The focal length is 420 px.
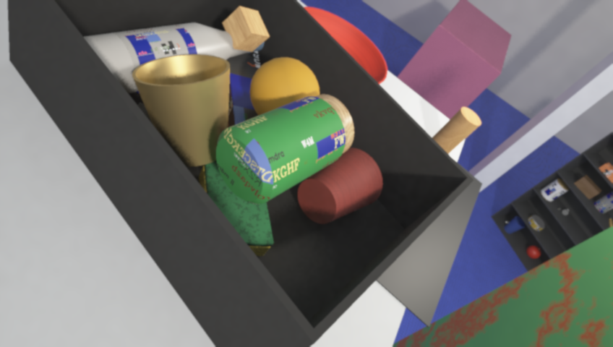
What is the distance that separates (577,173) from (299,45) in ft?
7.096

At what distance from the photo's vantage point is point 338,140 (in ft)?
1.280

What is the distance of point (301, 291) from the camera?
1.377 ft

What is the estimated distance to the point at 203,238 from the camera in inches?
12.00

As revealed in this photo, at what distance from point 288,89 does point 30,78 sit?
25.4 cm

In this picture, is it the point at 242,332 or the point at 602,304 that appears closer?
the point at 242,332

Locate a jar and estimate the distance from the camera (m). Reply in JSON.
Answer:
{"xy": [283, 147], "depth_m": 0.342}

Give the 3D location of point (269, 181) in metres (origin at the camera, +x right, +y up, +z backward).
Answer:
(-0.030, -0.006, -0.335)

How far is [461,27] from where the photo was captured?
2.204m

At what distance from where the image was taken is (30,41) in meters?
0.380

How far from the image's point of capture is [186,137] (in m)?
0.391

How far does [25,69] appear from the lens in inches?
16.15

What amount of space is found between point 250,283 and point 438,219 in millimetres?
392

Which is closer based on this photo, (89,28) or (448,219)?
(89,28)

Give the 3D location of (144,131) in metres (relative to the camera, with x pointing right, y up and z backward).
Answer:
(-0.118, 0.031, -0.306)

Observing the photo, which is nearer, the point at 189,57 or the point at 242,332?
the point at 242,332

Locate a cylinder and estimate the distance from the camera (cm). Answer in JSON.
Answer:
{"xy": [457, 129], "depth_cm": 67.2}

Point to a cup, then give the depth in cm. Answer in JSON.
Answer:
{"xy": [340, 187], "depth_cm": 44.3}

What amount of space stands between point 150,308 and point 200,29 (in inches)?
11.68

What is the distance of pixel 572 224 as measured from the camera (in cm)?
214.5
